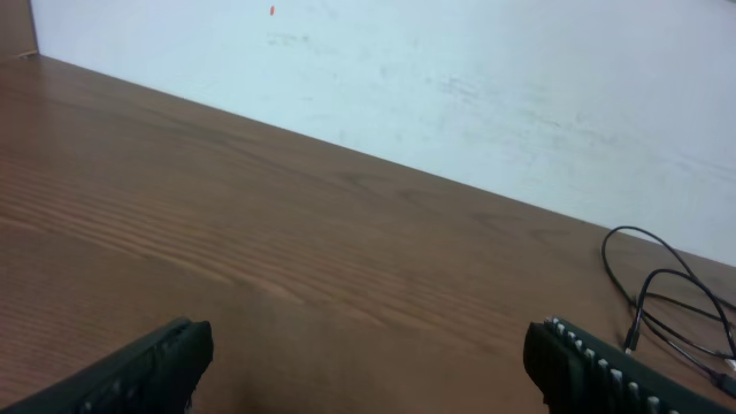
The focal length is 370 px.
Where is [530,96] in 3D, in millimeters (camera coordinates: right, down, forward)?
(238, -166, 553)

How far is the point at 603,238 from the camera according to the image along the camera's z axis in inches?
24.18

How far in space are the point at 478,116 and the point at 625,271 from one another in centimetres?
31.1

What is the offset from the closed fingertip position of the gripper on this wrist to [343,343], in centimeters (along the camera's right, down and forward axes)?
(-2.1, 7.4, 20.0)

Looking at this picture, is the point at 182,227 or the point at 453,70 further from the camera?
the point at 453,70

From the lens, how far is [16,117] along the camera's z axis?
418 millimetres

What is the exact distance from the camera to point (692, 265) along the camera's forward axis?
0.634 meters

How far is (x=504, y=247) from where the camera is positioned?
49.2cm

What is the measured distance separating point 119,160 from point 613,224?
29.71 inches

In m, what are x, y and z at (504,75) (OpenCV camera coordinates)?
(0.194, -0.192, 0.541)

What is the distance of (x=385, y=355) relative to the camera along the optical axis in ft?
0.972

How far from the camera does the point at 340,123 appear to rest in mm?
593

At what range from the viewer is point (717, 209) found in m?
0.632

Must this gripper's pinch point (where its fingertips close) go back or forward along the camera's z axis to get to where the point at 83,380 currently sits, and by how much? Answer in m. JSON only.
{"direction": "back", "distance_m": 0.032}

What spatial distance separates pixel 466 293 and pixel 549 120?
0.336 meters

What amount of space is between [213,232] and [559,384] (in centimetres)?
33.2

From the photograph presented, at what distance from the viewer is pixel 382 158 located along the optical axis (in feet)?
2.033

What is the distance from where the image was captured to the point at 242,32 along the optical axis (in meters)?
0.537

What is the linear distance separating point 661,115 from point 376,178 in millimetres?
441

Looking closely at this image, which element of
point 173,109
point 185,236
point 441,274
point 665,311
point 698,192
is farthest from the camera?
point 698,192

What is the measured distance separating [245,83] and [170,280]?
1.223 ft

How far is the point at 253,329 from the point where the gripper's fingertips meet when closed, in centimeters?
21.4

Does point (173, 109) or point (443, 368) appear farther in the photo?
point (173, 109)

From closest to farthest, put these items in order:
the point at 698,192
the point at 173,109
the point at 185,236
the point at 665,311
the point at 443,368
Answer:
the point at 443,368
the point at 185,236
the point at 665,311
the point at 173,109
the point at 698,192

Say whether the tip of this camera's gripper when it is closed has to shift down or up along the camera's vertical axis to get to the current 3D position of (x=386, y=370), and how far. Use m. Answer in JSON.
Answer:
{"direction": "down", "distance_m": 0.091}

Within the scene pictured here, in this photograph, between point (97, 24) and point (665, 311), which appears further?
point (97, 24)

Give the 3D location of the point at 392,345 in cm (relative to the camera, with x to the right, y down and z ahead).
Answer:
(1.8, 11.3, 30.7)
